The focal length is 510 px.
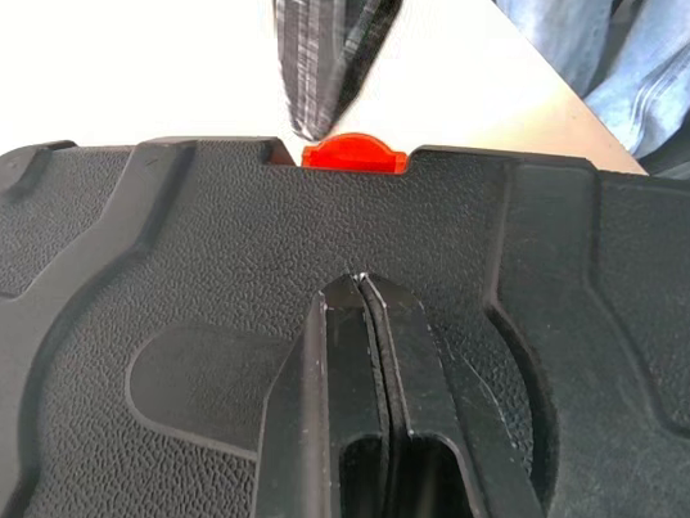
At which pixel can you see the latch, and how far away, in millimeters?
[352,156], 134 millimeters

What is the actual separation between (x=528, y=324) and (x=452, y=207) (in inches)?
1.36

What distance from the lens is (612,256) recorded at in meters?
0.113

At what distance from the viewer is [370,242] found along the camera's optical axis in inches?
4.81

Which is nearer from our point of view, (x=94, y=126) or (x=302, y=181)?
(x=302, y=181)

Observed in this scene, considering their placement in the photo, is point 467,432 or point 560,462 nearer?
point 467,432

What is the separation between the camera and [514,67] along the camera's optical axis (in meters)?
0.215

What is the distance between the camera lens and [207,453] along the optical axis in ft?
0.311

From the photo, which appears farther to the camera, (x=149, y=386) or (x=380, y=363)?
(x=149, y=386)

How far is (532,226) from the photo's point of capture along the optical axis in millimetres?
118

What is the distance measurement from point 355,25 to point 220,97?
0.142m

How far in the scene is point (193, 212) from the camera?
5.47 inches

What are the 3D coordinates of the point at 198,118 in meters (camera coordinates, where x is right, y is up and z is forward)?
(-0.068, 0.065, 0.231)

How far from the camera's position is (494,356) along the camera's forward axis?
10.1cm

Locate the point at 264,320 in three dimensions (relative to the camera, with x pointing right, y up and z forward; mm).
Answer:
(-19, -14, 115)

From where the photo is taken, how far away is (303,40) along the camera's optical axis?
112 millimetres

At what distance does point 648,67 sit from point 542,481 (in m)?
0.818
